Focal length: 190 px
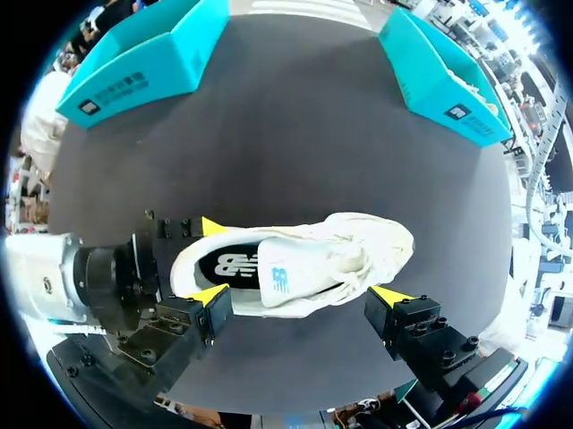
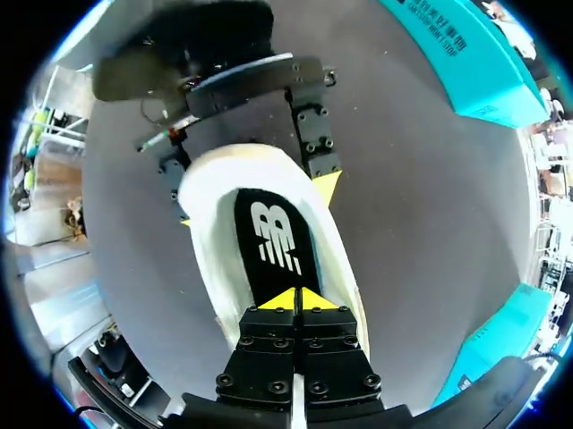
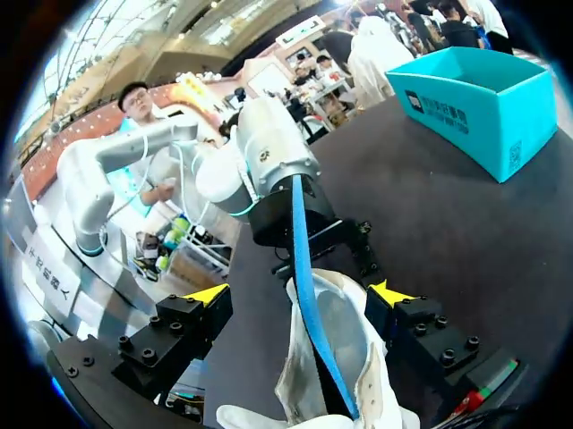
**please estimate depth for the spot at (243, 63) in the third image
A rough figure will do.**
~4.61m

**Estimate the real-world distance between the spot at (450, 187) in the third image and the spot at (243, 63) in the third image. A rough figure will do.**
~7.21m

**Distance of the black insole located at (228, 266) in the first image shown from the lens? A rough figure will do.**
~0.20m

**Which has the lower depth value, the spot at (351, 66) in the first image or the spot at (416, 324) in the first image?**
the spot at (416, 324) in the first image

